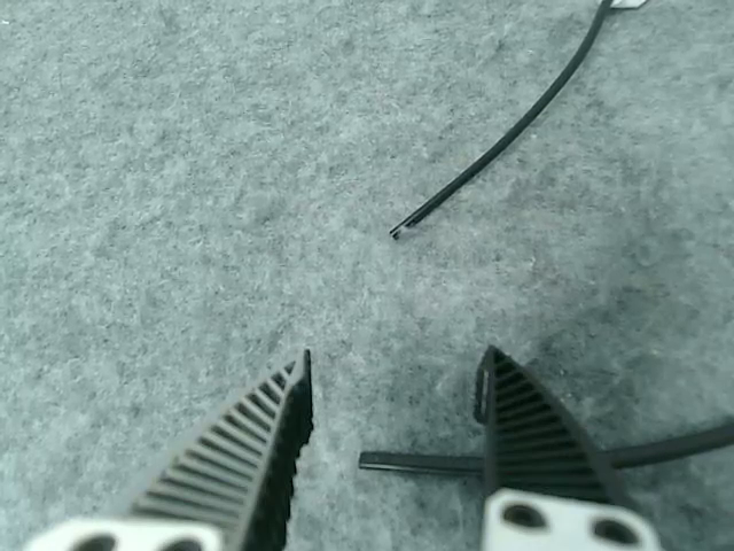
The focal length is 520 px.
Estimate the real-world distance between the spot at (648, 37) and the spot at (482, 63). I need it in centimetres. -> 6.4
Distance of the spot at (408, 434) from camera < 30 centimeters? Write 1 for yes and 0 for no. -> 1
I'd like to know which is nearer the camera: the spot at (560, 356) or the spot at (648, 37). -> spot at (560, 356)
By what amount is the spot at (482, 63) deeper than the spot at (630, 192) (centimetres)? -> 3.7
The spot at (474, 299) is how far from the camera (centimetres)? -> 17.6
